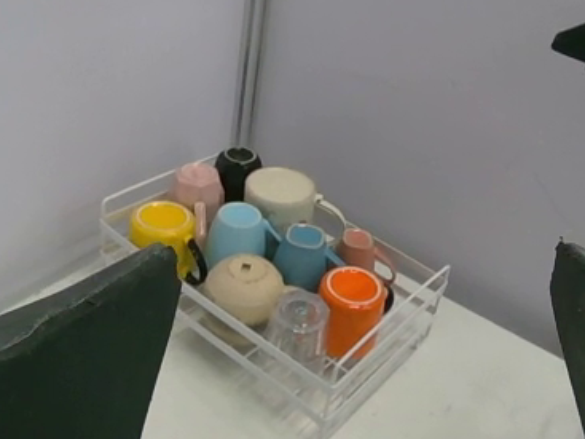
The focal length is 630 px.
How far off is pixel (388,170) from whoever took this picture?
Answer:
39.6 in.
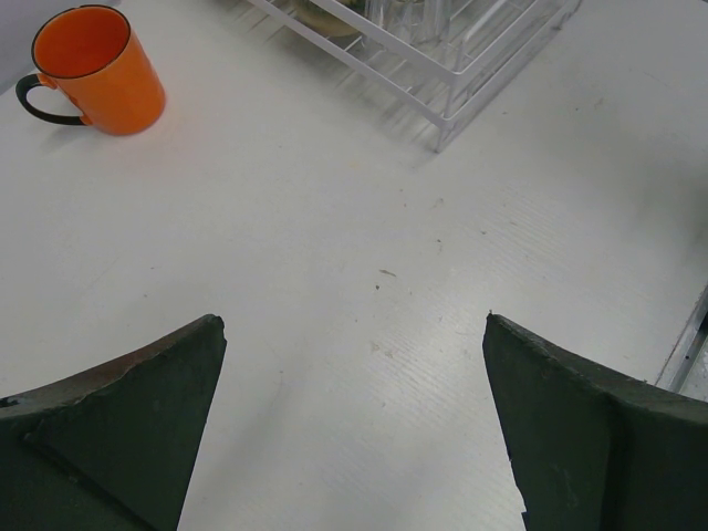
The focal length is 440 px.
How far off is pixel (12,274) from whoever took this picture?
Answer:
15.9 in.
